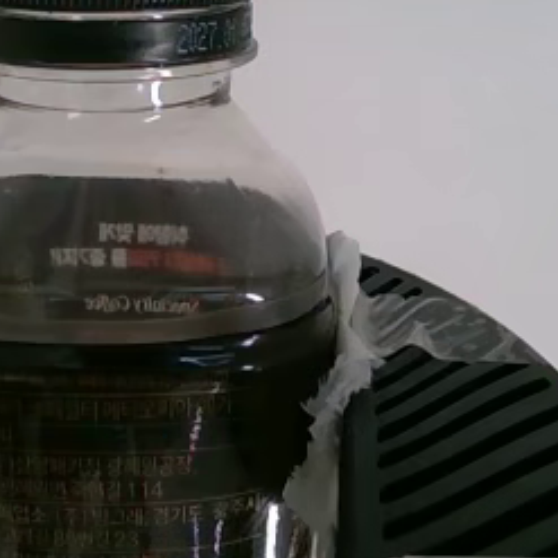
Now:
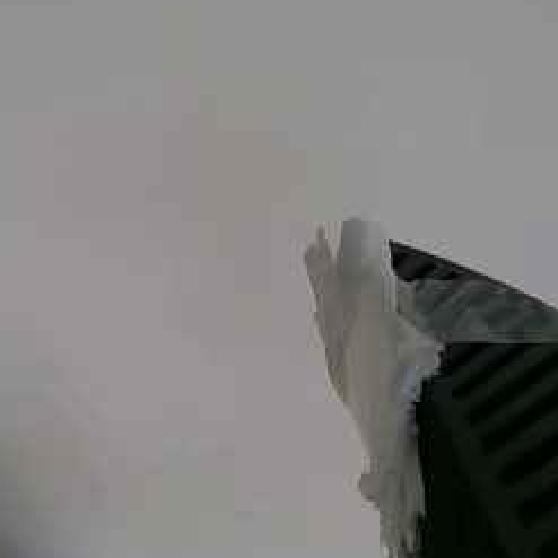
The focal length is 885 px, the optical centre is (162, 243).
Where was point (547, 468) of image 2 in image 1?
on the gripper
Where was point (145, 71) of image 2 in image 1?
out of view
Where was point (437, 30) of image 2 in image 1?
out of view
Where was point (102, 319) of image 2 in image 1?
out of view
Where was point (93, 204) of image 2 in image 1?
out of view
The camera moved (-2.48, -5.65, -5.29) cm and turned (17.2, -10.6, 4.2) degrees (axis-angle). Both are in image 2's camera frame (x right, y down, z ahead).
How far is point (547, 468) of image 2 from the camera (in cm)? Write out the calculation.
Same point in image 1: it moves with the camera, so can't triangulate
Depth ~ 8.3 cm
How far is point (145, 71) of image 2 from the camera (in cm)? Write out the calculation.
Same point in image 1: out of view, so can't triangulate
Depth ~ 44.1 cm
